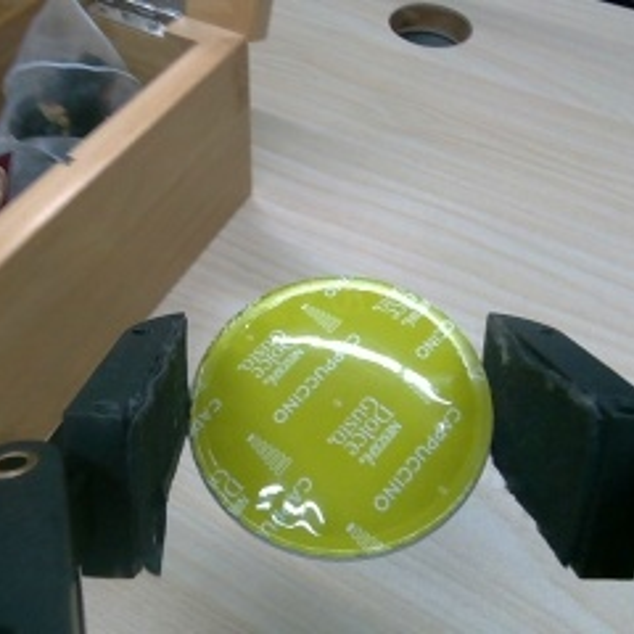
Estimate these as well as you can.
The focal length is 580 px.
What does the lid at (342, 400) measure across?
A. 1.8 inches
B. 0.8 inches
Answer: A
